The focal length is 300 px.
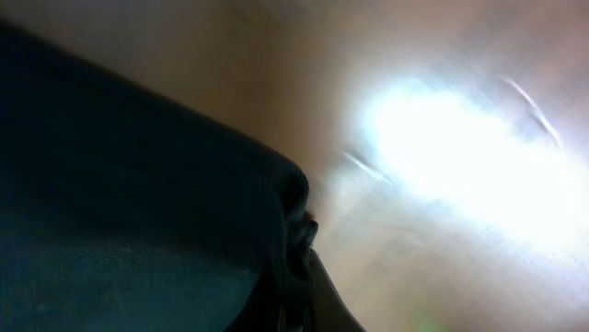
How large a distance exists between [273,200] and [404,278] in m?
0.06

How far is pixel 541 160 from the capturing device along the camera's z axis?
0.272 feet

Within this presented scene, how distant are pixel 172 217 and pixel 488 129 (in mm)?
88

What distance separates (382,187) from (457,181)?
2.2 centimetres

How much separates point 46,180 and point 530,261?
0.501ft

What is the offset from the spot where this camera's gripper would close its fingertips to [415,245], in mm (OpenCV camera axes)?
(41, -8, 3)

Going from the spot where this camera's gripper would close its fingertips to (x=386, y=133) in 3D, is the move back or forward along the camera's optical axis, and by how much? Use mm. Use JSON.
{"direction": "back", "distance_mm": 18}

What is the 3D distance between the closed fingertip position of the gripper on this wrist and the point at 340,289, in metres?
0.02

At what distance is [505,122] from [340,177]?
0.04m

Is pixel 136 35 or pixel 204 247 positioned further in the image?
pixel 204 247

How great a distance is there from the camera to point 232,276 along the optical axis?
0.310ft

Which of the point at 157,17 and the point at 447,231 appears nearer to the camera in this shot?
the point at 157,17

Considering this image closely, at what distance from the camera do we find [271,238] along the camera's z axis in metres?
0.09

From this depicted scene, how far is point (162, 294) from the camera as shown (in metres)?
0.10

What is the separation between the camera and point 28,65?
63mm

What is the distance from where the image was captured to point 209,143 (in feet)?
0.24

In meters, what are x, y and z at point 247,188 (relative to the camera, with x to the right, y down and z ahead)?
(-0.012, 0.006, 0.079)

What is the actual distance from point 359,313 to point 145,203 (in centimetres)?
8.8

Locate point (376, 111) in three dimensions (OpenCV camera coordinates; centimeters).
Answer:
(2.1, -1.3, 7.4)

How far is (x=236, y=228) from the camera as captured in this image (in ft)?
0.28

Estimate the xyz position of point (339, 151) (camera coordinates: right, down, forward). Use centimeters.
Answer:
(1.2, -0.3, 7.9)

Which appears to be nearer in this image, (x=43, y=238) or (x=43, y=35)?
(x=43, y=35)

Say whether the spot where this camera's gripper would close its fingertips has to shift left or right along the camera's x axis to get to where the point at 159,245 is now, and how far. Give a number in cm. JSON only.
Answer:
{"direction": "left", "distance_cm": 3.9}

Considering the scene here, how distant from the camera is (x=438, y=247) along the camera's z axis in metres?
0.10

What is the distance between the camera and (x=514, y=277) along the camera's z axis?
10.8 cm
